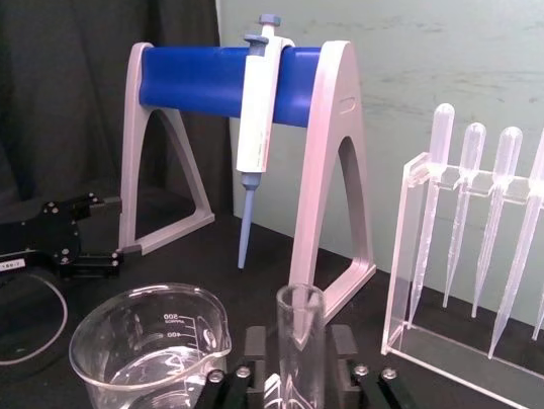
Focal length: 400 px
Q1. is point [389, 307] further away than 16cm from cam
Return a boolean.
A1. true

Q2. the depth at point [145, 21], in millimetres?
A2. 801

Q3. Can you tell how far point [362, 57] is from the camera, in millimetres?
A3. 732

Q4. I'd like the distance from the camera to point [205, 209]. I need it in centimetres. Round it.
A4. 65

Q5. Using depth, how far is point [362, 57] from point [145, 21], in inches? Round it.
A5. 17

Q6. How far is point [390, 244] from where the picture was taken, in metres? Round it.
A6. 0.84

